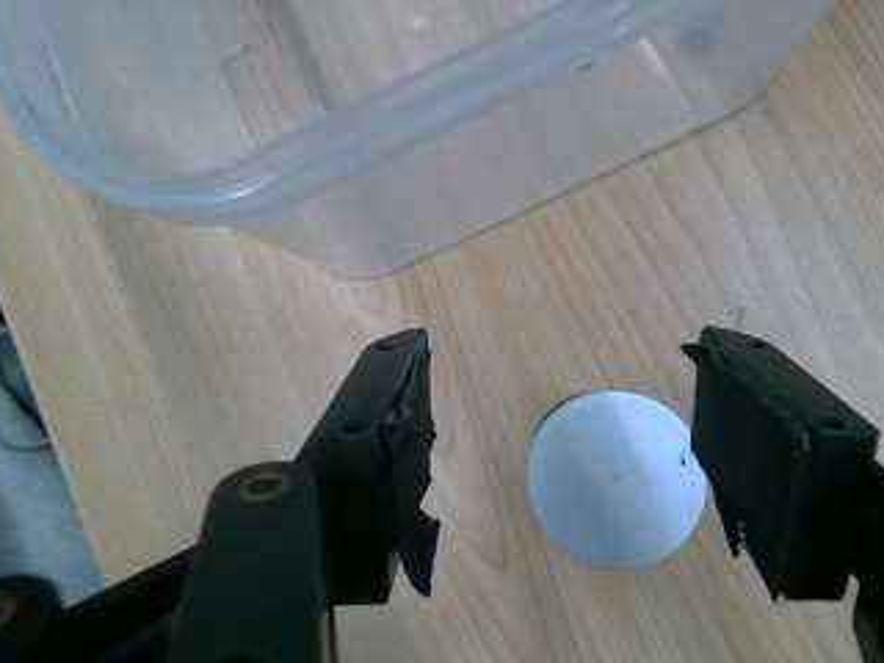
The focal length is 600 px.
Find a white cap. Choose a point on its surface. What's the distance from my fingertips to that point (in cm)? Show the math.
Where the fingertips would meet: at (559, 377), depth ≈ 11.2 cm
White cap: at (617, 479), depth ≈ 13.5 cm
Ahead = object depth - fingertip depth = 13.5 - 11.2 = 2.3 cm
Right of the fingertips ≈ 1.5 cm
Down from the fingertips ≈ 2.5 cm
Total distance = √(ahead² + right² + down²) = √(2.3² + 1.5² + 2.5²) = 3.7 cm
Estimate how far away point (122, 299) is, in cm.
19.9
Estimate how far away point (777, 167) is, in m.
0.192
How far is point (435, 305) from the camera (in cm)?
19.3
